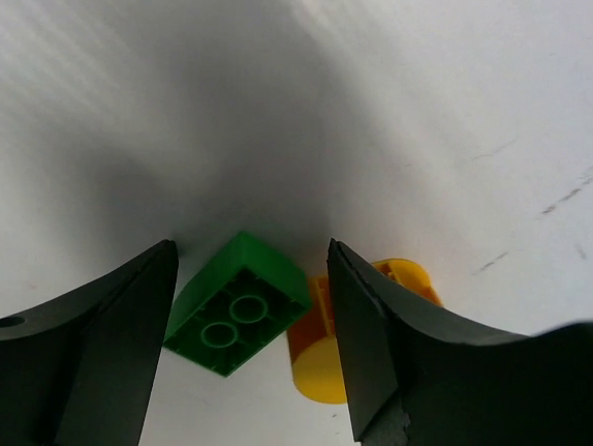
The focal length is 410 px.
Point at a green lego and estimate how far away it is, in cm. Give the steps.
Position in the image: (249, 293)
Edge pixels: (187, 357), (287, 257)
Span in pixels = √((287 - 187)² + (357 - 257)²) = 141 px
Real span ≈ 5.0 cm
Distance from the camera = focal length × real span / span in pixels = 410 × 5.0 / 141 = 14.5 cm
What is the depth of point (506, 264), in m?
0.169
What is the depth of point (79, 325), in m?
0.075
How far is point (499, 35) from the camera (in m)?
0.120
